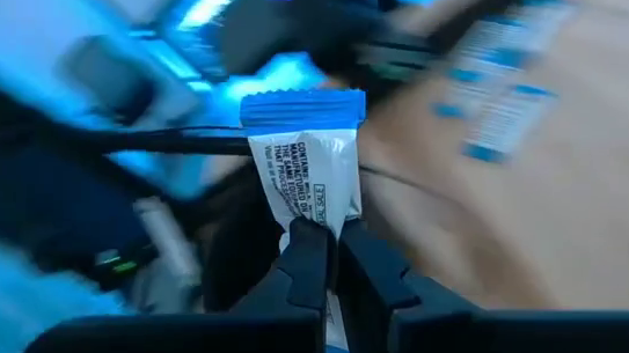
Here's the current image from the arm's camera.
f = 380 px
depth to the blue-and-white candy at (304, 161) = 94 mm
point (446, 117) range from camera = 439 mm
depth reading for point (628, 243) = 268 mm
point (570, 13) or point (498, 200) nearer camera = point (498, 200)
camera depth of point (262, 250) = 394 mm
